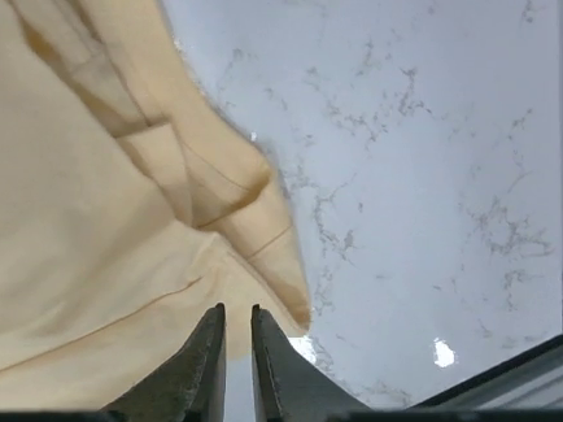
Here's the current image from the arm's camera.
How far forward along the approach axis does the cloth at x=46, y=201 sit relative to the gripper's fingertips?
About 9.8 centimeters.
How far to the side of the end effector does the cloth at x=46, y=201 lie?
Left 9.5 centimeters.
